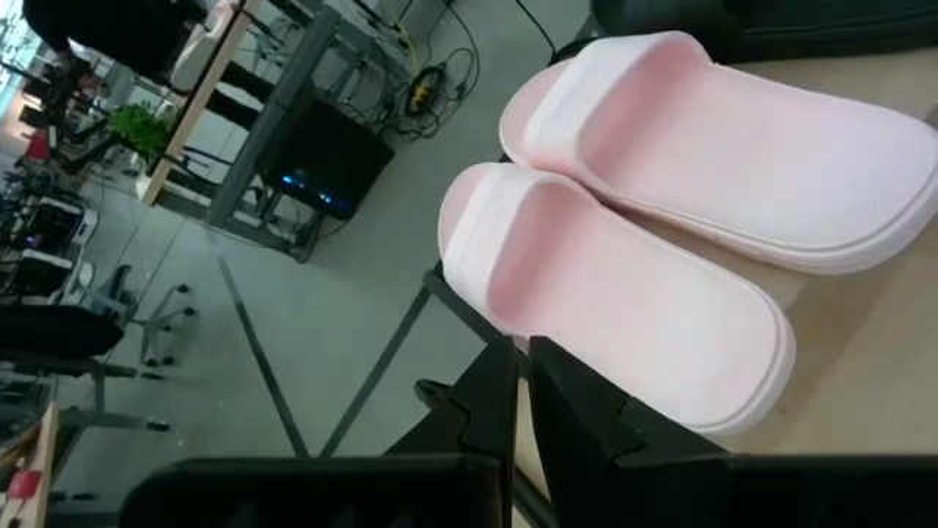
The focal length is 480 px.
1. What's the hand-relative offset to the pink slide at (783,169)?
Right 0.132 m / up 0.025 m / forward 0.123 m.
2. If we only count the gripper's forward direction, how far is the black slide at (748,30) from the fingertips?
0.187 m.
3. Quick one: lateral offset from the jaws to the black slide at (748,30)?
Right 0.138 m.
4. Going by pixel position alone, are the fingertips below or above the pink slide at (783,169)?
Below.
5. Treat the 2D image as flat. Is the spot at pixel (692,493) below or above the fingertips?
Below.
